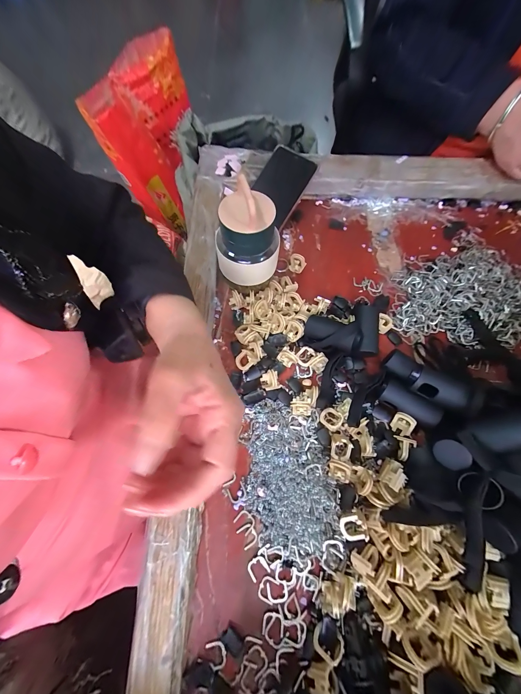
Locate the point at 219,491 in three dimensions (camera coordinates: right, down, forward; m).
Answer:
(-0.044, 0.153, 0.262)

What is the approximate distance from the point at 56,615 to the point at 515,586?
0.459m

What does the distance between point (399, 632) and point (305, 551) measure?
0.086 metres

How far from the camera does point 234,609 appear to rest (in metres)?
0.229

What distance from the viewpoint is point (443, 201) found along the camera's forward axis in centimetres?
40.9

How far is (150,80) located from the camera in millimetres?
696

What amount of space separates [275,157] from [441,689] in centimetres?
60.3

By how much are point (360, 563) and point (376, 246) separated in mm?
401

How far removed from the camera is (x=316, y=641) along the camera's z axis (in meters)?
0.215

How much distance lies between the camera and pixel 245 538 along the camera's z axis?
9.76 inches

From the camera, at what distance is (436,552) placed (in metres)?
0.229

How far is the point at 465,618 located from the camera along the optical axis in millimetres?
200

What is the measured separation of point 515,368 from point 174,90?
3.489ft

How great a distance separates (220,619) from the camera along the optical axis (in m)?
0.226

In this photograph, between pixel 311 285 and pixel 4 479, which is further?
pixel 311 285

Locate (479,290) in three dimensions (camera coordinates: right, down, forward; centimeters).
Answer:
(29.9, -7.7, 33.8)

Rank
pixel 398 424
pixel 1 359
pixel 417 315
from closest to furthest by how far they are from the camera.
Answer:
1. pixel 1 359
2. pixel 398 424
3. pixel 417 315

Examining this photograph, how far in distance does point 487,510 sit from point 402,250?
340mm

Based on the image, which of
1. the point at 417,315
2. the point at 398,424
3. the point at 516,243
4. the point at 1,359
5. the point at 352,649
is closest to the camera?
the point at 1,359

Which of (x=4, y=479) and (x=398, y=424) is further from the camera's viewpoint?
(x=398, y=424)

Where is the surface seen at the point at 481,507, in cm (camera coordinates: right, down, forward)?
(19.0, 13.8, 21.2)

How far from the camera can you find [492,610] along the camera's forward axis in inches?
8.15

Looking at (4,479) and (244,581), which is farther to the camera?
(244,581)
